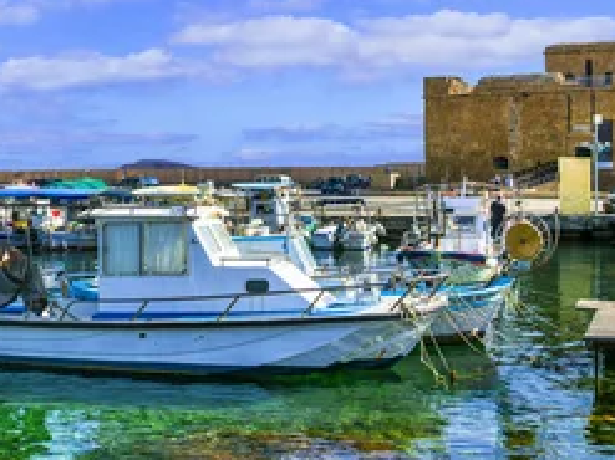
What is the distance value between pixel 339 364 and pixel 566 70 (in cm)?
3810

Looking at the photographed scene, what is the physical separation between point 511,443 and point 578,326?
27.5ft

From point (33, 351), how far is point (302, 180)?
186ft

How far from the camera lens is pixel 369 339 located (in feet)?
50.3

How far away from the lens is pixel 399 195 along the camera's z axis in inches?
2050

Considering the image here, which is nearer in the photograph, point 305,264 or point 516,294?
point 305,264

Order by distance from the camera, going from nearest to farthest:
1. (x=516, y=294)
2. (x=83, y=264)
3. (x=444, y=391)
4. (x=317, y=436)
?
(x=317, y=436), (x=444, y=391), (x=516, y=294), (x=83, y=264)

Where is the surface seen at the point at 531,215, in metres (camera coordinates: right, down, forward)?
(6.36, -0.43, 33.83)

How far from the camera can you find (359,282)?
16619 millimetres

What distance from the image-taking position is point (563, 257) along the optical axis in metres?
32.9

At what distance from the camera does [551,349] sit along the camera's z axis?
1785 cm

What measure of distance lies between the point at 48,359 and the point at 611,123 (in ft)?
118

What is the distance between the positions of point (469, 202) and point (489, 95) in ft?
77.1

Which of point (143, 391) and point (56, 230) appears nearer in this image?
point (143, 391)

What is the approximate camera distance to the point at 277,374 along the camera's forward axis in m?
15.3

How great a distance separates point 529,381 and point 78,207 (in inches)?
1389

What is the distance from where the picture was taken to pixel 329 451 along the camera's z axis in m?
11.9

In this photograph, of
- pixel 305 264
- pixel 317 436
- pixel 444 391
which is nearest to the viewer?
pixel 317 436

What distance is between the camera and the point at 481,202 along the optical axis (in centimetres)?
2737

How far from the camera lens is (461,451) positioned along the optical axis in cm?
1200

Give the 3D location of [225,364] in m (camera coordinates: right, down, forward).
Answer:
(-1.06, 1.72, 15.34)

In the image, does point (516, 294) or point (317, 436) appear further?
point (516, 294)

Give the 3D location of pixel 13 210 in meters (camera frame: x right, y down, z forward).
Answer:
(-11.00, -0.75, 44.20)
